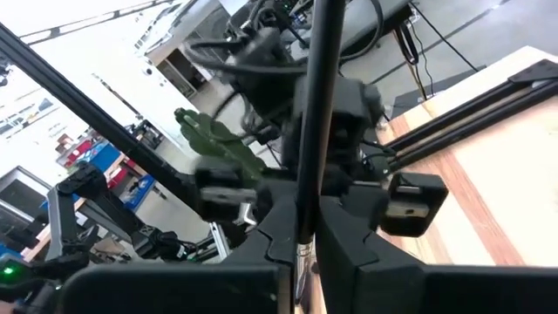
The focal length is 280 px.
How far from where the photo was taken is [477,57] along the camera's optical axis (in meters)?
2.10

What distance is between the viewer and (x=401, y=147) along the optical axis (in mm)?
605

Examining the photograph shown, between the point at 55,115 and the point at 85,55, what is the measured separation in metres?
1.17

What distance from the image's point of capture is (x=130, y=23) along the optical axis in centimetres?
425.7

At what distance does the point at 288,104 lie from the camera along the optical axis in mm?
265

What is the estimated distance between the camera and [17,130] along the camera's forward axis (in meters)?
3.91

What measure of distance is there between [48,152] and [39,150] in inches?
4.03

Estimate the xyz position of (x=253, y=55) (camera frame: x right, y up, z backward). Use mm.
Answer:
(-22, 90, -248)

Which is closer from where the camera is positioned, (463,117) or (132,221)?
(463,117)

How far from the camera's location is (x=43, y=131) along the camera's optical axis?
13.362ft

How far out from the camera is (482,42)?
2.18 m

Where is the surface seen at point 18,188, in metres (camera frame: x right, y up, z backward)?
(-3.476, -0.403, -3.749)

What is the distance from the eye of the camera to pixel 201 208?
0.22 m

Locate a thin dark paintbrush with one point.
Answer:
(307, 105)

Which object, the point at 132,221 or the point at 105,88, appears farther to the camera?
the point at 105,88

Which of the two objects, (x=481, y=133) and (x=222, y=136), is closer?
(x=222, y=136)

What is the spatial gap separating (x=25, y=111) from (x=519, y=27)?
224.16 inches

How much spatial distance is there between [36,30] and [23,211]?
2.29 meters
